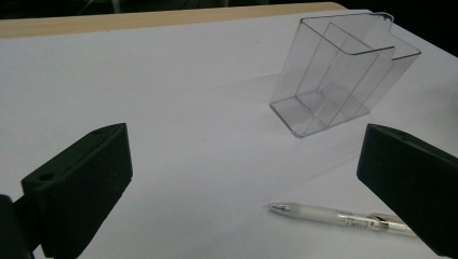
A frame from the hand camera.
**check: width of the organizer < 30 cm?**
yes

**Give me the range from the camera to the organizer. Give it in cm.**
approximately 17.8 cm

